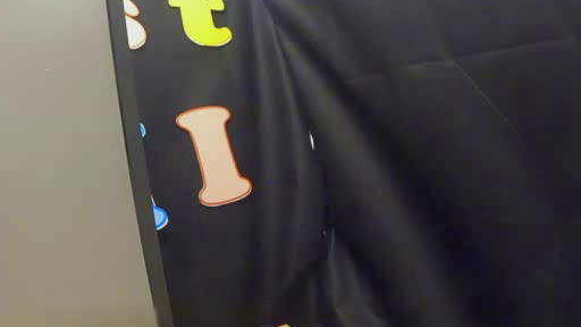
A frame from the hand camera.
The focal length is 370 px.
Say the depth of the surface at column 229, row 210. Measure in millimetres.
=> Roughly 1012 mm from the viewpoint.
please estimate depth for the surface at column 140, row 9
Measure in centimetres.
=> Estimated at 93.7 cm.
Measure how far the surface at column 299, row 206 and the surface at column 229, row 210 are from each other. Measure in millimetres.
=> Straight line: 240 mm.
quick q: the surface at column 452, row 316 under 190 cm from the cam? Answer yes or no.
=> Yes
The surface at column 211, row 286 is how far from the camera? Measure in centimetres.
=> The camera is 94.8 cm from the surface at column 211, row 286.
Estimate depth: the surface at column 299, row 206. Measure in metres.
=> 1.142 m or so.
